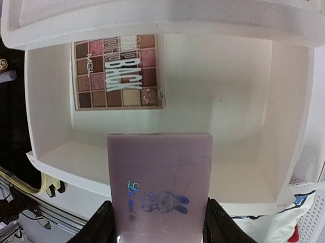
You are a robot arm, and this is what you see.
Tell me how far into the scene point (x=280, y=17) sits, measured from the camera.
I'd estimate 64 mm.
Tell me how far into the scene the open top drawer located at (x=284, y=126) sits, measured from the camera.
I'd estimate 116 mm.
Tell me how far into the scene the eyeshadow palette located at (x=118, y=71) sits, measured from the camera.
I'd estimate 170 mm.
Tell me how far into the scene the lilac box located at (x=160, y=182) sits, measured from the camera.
I'd estimate 81 mm.
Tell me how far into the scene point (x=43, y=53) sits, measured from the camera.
I'd estimate 142 mm.
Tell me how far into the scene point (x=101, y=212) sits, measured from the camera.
I'd estimate 77 mm.
